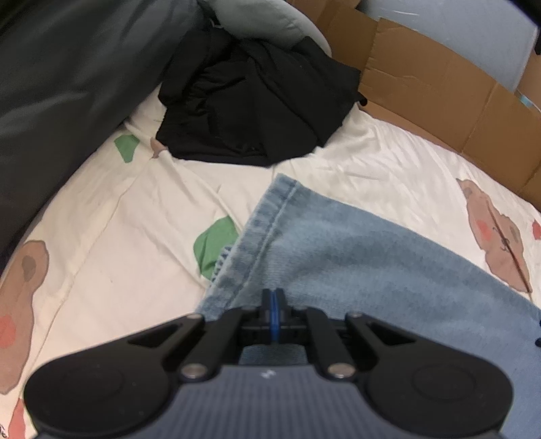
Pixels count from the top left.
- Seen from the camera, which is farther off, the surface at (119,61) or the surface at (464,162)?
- the surface at (464,162)
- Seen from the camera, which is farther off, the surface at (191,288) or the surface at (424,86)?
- the surface at (424,86)
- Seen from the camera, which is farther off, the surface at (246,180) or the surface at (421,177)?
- the surface at (421,177)
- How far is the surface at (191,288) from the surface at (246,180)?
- about 123 millimeters
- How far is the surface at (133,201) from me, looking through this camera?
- about 228 millimeters
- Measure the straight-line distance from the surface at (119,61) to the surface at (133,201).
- about 183 millimeters
